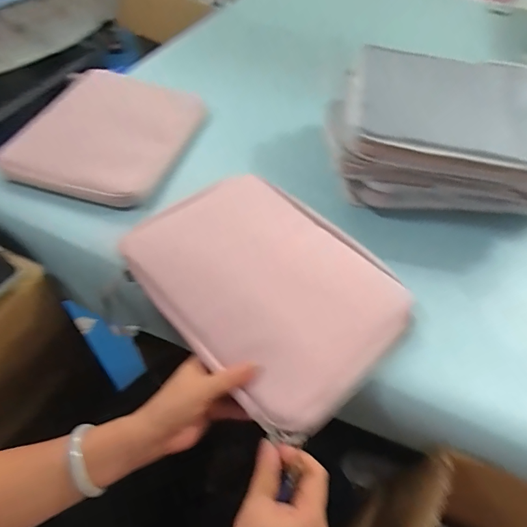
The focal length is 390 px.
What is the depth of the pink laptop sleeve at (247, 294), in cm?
42.7
